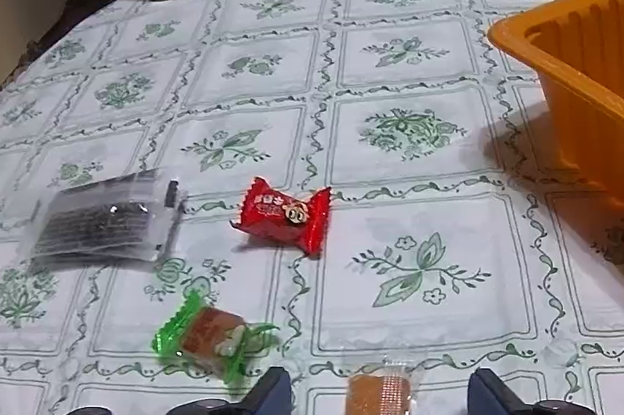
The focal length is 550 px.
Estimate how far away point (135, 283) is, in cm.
23.3
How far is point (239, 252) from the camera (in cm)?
23.7
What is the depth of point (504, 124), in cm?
27.3
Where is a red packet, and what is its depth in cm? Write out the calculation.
Pixel: (271, 214)
Edges: (245, 195), (326, 224)
Size in the image = sqrt((326 - 245)^2 + (224 - 195)^2) = 86 px
Real size: about 3.8 cm
Distance = focal length * real size / size in the image = 550 * 3.8 / 86 = 24.3 cm
